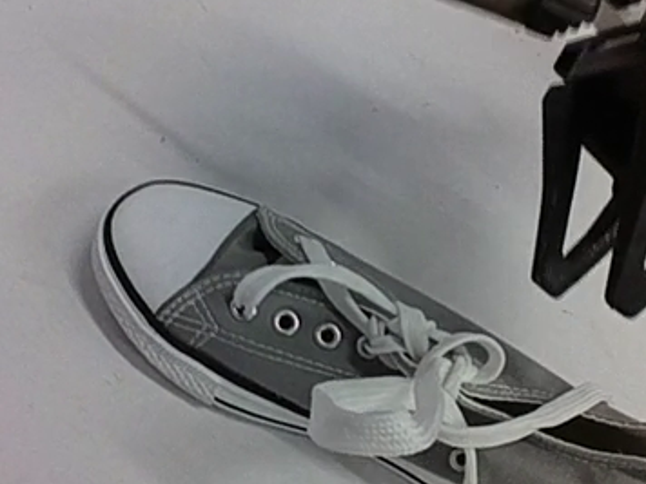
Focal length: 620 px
Find the depth of point <198, 298>. Measure in inches. Round it.

9 inches

how far away is point <135, 350> from the camera in this shot
Measure in inches. Round it.

10 inches

What's the difference between how far point <481, 314> is and how far point <356, 294> is from the camera, in inches? Round it.

3 inches

